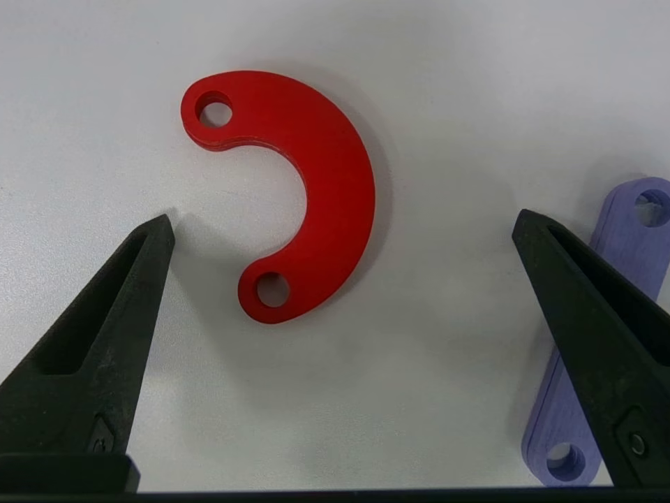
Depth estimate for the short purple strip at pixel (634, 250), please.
12.5 centimetres

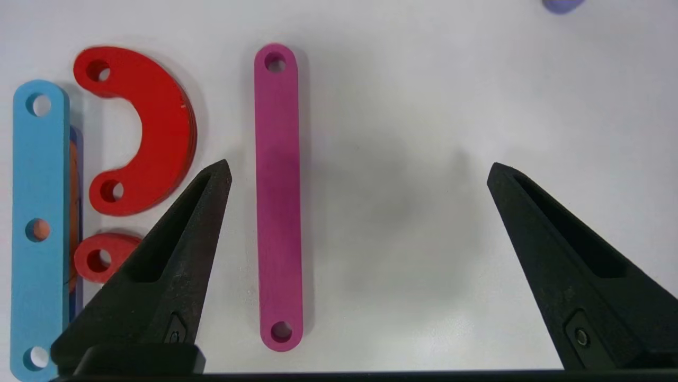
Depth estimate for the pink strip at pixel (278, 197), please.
14.5 centimetres

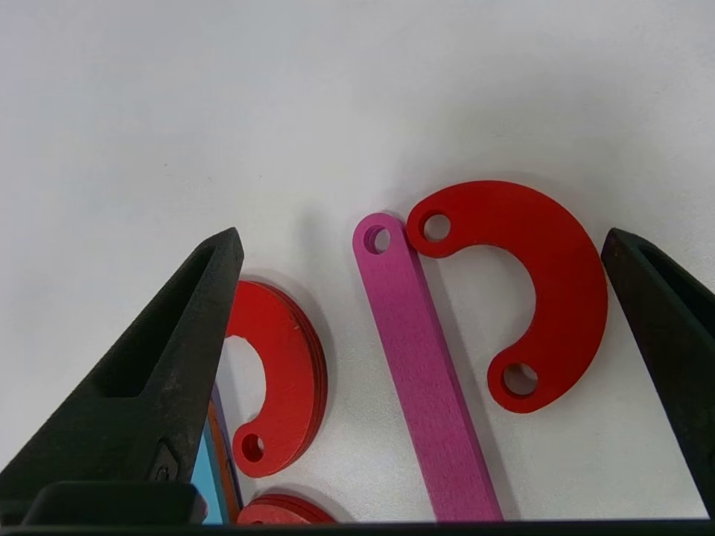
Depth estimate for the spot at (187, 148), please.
20.5 centimetres

